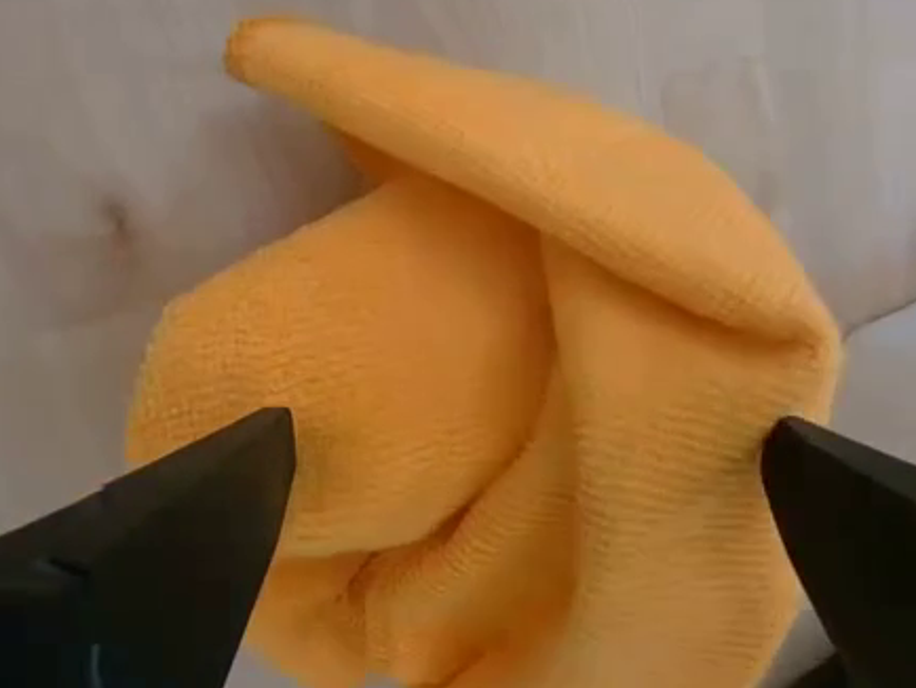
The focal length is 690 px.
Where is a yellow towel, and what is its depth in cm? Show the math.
Location: (535, 334)
Edge pixels: (162, 318), (757, 472)
Apparent span = √((757 - 162)² + (472 - 318)²) = 615 px
Actual span ≈ 9.8 cm
Depth = focal length · actual span / apparent span = 690 · 9.8 / 615 = 11.0 cm
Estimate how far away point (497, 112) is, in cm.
11.2
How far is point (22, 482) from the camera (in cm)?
15.7
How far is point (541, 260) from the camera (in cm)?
12.1
